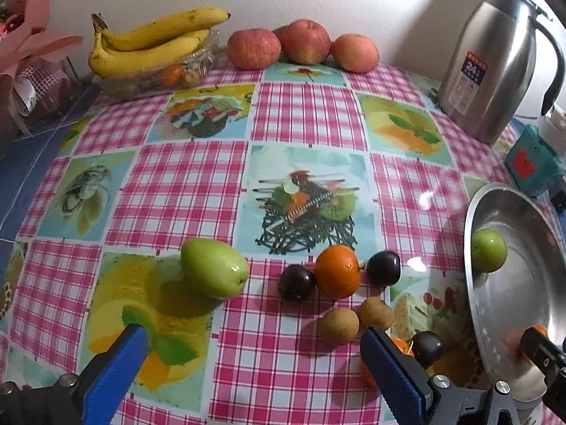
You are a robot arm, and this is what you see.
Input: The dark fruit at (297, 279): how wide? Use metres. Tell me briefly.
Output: Around 0.025 m, I'd say.
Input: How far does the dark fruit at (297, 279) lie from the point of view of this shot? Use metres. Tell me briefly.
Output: It's 0.166 m away.
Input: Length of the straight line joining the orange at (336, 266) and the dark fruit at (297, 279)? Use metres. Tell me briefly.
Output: About 0.027 m, straight-line.
